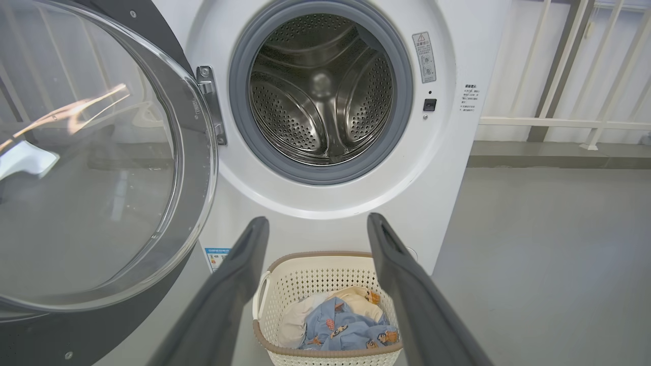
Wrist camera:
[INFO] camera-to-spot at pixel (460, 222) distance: 0.885 m
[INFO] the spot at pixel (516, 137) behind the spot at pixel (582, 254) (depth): 0.735 m
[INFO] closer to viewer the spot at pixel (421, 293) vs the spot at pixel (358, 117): the spot at pixel (421, 293)
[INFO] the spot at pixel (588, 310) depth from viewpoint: 0.571 m
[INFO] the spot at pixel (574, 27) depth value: 1.110 m
